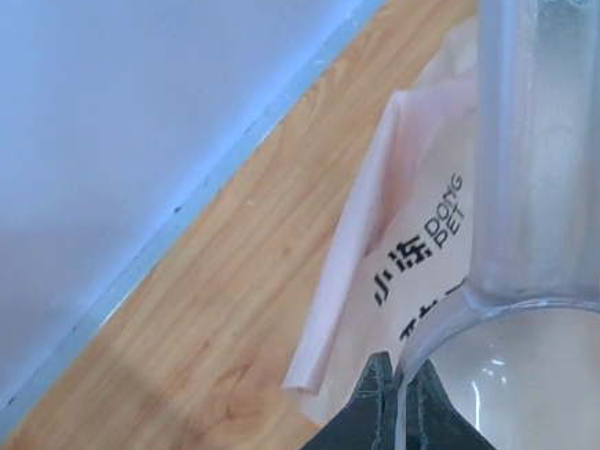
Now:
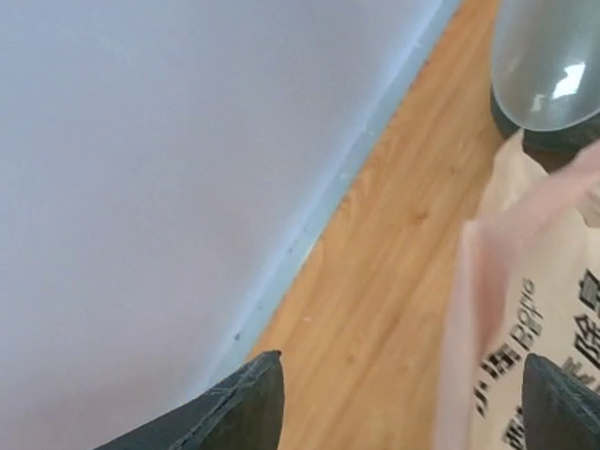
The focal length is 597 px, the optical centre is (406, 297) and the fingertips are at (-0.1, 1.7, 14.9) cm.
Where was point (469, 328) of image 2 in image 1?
[367, 204]
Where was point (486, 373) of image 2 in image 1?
[391, 263]
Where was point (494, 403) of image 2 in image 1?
[395, 295]
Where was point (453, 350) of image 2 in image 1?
[346, 224]
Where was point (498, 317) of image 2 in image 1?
[404, 200]
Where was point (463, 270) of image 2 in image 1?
[378, 141]
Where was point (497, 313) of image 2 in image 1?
[403, 195]
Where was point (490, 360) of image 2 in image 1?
[399, 250]
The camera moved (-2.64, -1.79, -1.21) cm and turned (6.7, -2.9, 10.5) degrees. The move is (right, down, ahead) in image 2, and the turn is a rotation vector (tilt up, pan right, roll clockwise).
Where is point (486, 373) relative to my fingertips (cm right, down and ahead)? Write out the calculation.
Match in image 1: (391, 263)
Lens distortion: small
Without the rotation = (391, 263) rotated by (-6.7, 2.9, -10.5) degrees = (422, 333)
Disparity in x = 422 − 486 = -64 px
Pixels from centre = 422 − 406 = 16 px
Depth = (focal length × move right − pixels from centre × move ahead) / disparity = (597 × (-2.64) − 16 × (-1.21)) / (-64) = (-1576.08 − (-19.36)) / (-64) = -1556.72 / (-64) = 24.3 cm
Right of the camera = (x − centre x) × depth / focal length = (486 − 406) × 24.3 / 597 = 3.3 cm
Down from the camera = (y − centre y) × depth / focal length = (373 − 297) × 24.3 / 597 = 3.1 cm
Offset = (right, down, depth) − fingertips = (3.3, 3.1, 24.3) − (-0.1, 1.7, 14.9) = (3.4, 1.4, 9.4) cm
Is that point where the fingertips would close? no
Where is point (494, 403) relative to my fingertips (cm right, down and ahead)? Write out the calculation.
Match in image 1: (395, 295)
Lens distortion: small
Without the rotation = (395, 295) rotated by (-6.7, 2.9, -10.5) degrees = (431, 364)
Disparity in x = 431 − 494 = -63 px
Pixels from centre = 431 − 406 = 25 px
Depth = (focal length × move right − pixels from centre × move ahead) / disparity = (597 × (-2.64) − 25 × (-1.21)) / (-63) = (-1576.08 − (-30.25)) / (-63) = -1545.83 / (-63) = 24.5 cm
Right of the camera = (x − centre x) × depth / focal length = (494 − 406) × 24.5 / 597 = 3.6 cm
Down from the camera = (y − centre y) × depth / focal length = (403 − 297) × 24.5 / 597 = 4.4 cm
Offset = (right, down, depth) − fingertips = (3.6, 4.4, 24.5) − (-0.1, 1.7, 14.9) = (3.7, 2.7, 9.6) cm
Is that point where the fingertips would close? no
